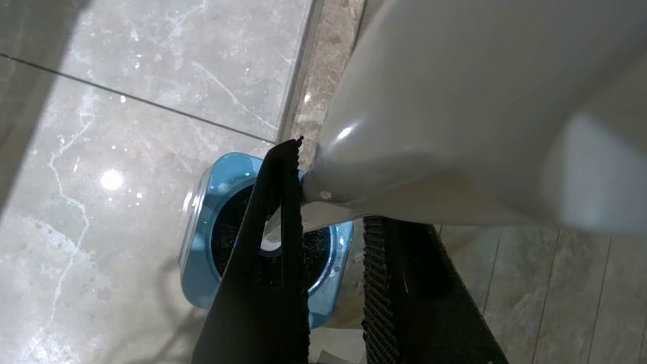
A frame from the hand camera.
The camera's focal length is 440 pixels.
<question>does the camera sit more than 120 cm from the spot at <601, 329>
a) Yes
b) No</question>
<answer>b) No</answer>
